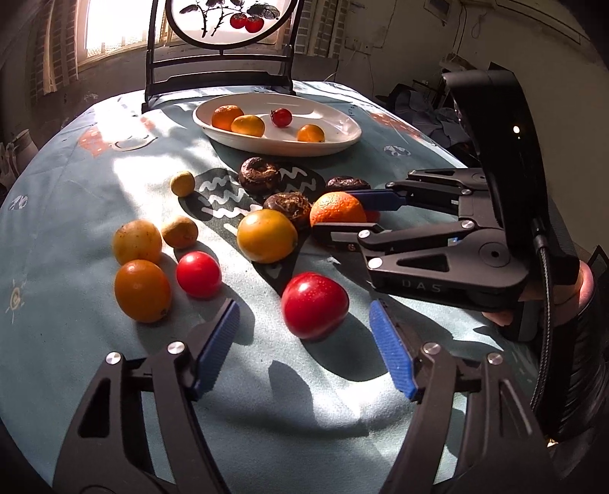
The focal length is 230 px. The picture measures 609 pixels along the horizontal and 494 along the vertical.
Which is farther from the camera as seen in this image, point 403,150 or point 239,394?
point 403,150

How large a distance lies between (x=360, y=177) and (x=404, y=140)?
0.209 metres

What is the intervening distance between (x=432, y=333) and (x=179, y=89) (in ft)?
2.064

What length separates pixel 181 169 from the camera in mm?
228

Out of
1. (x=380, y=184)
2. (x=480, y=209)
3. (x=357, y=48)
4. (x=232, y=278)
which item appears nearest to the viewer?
(x=480, y=209)

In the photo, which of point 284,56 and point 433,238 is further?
point 284,56

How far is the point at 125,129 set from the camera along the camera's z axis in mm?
278

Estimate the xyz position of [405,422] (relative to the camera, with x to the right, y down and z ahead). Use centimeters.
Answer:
(6.0, 10.8, 9.8)

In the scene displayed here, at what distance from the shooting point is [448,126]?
0.933 m

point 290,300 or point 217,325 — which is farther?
point 290,300

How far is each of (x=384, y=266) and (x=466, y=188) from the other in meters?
0.091

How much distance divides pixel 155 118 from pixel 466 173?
0.459m

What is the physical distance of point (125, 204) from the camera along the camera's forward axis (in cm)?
17.9

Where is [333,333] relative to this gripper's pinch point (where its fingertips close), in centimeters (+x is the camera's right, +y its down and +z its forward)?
(1.9, 2.4, 1.1)

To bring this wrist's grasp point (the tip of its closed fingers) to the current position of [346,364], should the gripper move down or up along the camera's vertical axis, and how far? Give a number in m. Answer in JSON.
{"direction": "down", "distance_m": 0.041}

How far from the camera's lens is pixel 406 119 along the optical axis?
3.311 ft

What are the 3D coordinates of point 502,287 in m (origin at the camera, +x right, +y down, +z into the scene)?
(0.081, 0.019, 0.069)

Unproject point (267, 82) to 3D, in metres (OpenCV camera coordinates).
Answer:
(-0.095, -0.402, 0.488)

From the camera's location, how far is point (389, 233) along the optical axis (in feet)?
0.414

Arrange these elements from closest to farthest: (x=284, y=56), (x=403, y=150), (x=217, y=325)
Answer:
1. (x=217, y=325)
2. (x=403, y=150)
3. (x=284, y=56)

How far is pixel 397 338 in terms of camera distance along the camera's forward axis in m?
0.077

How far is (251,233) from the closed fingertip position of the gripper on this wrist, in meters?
0.055

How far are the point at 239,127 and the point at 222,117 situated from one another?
0.134 ft

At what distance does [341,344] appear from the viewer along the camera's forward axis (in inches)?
5.38

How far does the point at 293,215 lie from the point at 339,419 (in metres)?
0.147

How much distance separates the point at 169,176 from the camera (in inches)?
8.55

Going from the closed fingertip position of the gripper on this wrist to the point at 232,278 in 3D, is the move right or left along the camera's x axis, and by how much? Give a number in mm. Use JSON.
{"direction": "left", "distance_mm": 49}
